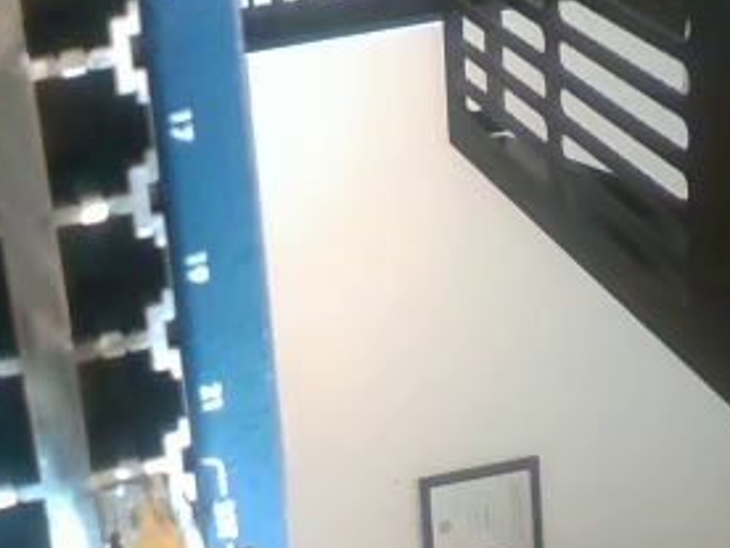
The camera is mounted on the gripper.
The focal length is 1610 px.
Is it the blue switch near (x=202, y=186) or the point at (x=371, y=64) that's farther from the camera?

The point at (x=371, y=64).

Can you tell me which is farther away, the point at (x=704, y=536) or the point at (x=374, y=311)?

The point at (x=704, y=536).

So which is further, the point at (x=167, y=276) or the point at (x=662, y=205)?

The point at (x=662, y=205).

Depth reading at the point at (x=448, y=493)?

4.15 m.

Report the depth value at the point at (x=366, y=366).

3.81 m.

